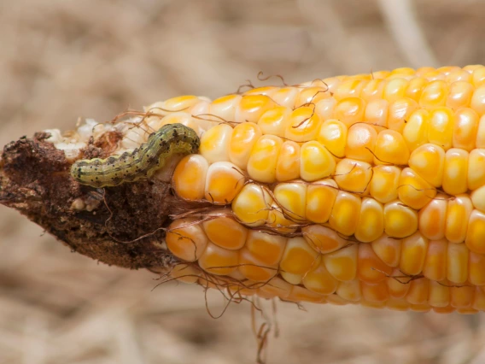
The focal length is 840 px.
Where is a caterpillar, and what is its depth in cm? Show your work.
Pixel: (137, 158)
Edge pixels: (76, 180), (197, 136)
Size in pixels = sqrt((197 - 76)**2 + (180 - 136)**2) = 129 px
Actual size ~ 2.3 cm
Depth = focal length * actual size / size in pixels = 840 * 2.3 / 129 = 15.0 cm
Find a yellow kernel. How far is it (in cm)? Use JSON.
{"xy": [242, 143], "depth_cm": 14.9}
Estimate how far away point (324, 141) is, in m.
0.147
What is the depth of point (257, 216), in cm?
14.9
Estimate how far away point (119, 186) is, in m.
0.152
